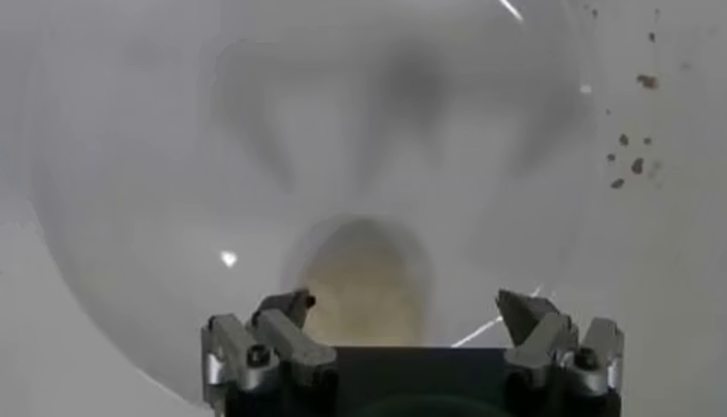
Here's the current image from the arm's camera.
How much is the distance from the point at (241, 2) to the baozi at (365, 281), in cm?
~17.5 cm
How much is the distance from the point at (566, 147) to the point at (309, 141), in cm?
~16.0 cm
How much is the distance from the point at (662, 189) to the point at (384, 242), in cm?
~18.7 cm
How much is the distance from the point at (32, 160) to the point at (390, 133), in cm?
~19.7 cm
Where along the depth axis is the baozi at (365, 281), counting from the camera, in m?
~0.298 m
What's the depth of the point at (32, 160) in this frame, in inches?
~10.7 in
